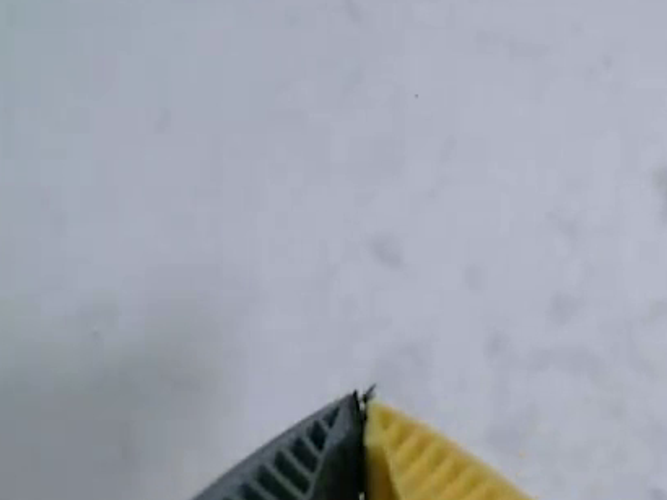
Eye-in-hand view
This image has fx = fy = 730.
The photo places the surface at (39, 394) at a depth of 7.6 inches.
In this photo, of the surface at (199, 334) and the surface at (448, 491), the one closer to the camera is the surface at (448, 491).
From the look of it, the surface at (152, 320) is 7.7 inches from the camera.
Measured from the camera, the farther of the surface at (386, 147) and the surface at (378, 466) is the surface at (386, 147).
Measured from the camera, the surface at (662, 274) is 7.7 inches away.
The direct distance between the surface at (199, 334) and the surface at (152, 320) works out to 0.5 inches.
